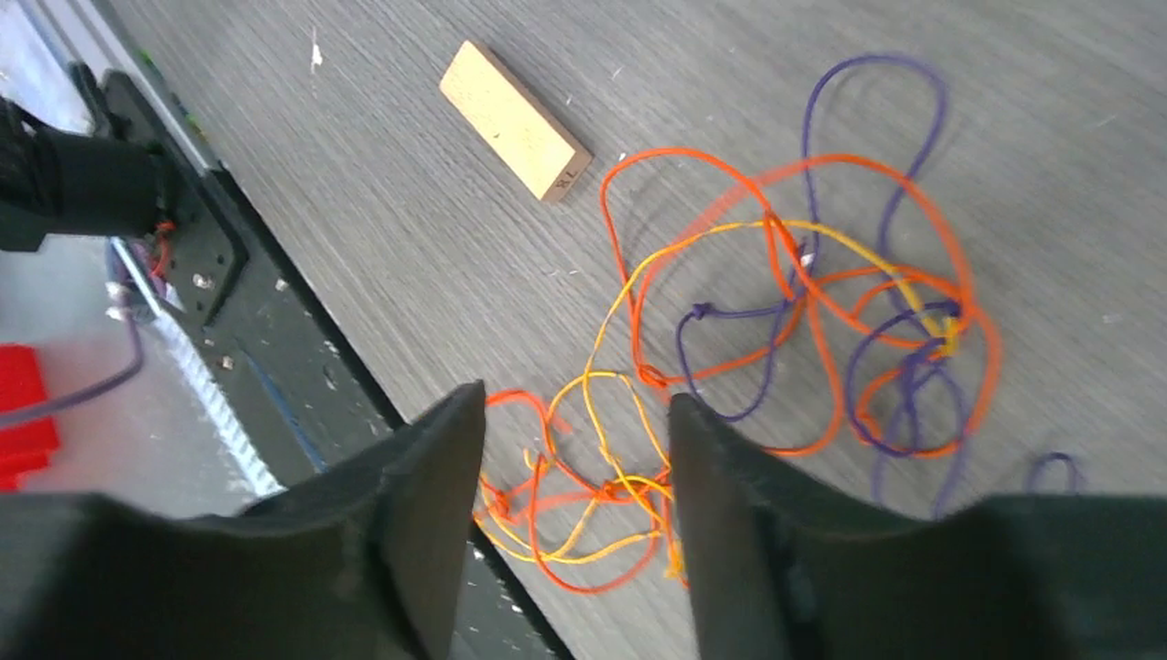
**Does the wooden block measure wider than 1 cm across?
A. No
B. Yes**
B.

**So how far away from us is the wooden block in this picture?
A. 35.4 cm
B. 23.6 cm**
B.

